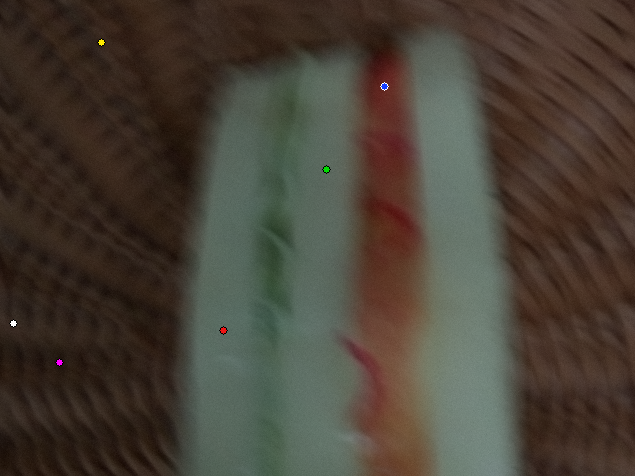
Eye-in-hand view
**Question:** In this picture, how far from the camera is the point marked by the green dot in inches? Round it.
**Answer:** approx. 6 inches

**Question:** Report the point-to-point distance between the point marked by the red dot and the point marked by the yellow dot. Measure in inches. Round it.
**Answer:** approx. 3 inches

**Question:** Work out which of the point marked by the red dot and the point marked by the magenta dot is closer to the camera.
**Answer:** the point marked by the red dot

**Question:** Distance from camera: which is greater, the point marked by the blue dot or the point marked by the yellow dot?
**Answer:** the point marked by the yellow dot

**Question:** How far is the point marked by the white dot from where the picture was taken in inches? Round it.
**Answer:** approx. 9 inches

